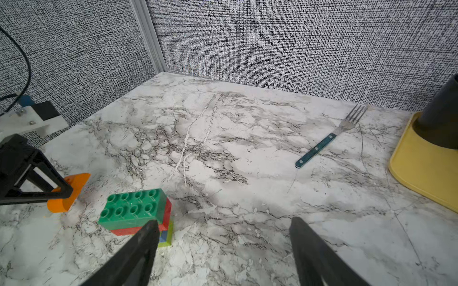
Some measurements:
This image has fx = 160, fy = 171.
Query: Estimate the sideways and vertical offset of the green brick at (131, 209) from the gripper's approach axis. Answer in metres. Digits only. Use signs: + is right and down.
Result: [-0.102, 0.055]
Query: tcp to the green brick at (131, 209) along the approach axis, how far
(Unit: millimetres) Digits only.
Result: 62
